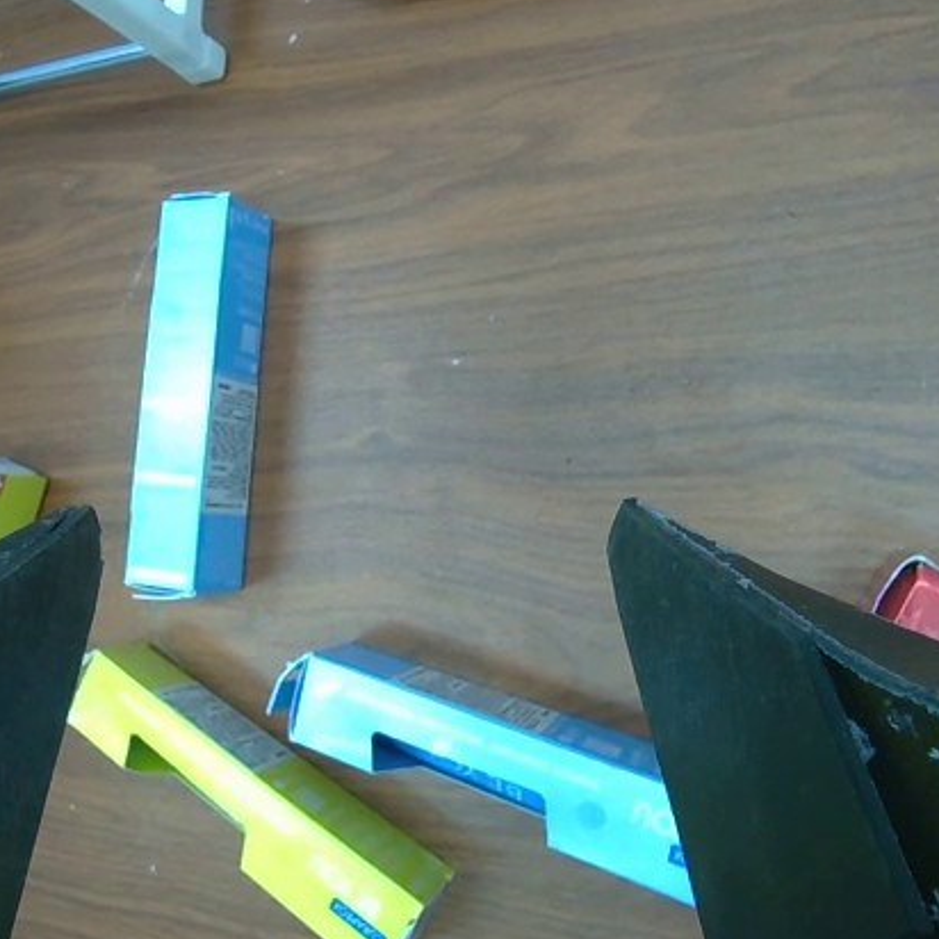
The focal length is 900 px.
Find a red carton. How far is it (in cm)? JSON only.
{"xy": [926, 600], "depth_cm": 23.2}
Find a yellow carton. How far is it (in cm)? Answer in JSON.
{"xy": [324, 855], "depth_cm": 30.9}
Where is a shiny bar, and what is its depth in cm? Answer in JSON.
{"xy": [92, 60], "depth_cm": 40.9}
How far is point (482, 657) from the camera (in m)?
0.33
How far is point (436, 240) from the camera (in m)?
0.36
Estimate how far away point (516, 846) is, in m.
0.32
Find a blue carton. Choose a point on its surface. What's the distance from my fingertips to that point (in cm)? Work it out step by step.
Where the fingertips would meet: at (351, 523), depth ≈ 14.9 cm
Blue carton: at (213, 251), depth ≈ 35.4 cm
Ahead = object depth - fingertip depth = 35.4 - 14.9 = 20.5 cm
Right of the fingertips ≈ -5.6 cm
Down from the fingertips ≈ -8.2 cm
Distance = √(ahead² + right² + down²) = √(20.5² + (-5.6)² + (-8.2)²) = 22.8 cm
